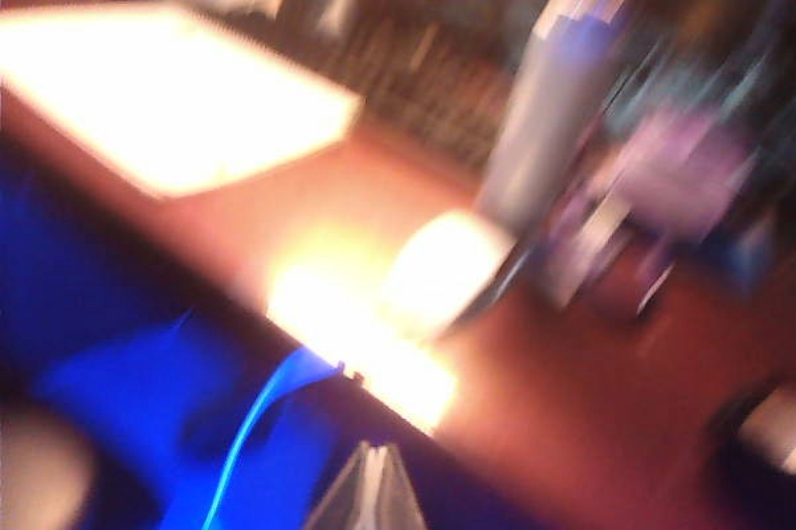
Query: Exercise: find the lateral displacement from the fingertips to the cap at (783, 444).
Result: right 0.196 m
Query: Would the cap at (783, 444) remain out ahead of the end effector after it moves 0.08 m forward? Answer yes or no.
Result: yes
